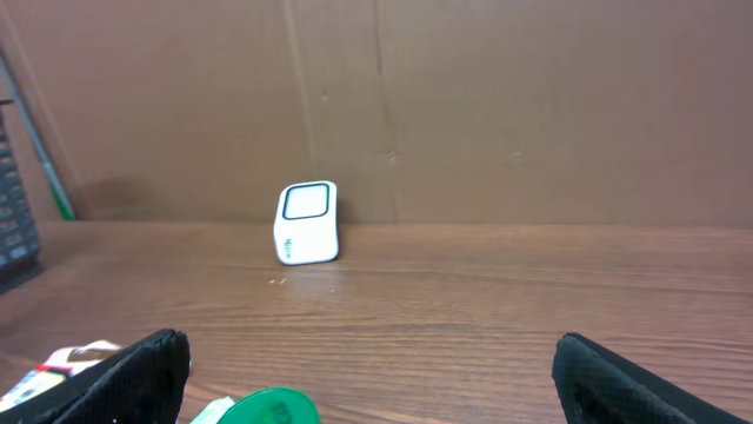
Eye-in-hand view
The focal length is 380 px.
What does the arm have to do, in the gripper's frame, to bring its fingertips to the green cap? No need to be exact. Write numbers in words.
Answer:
fifty-eight millimetres to the left, then one hundred thirty-one millimetres down, then eighty-seven millimetres forward
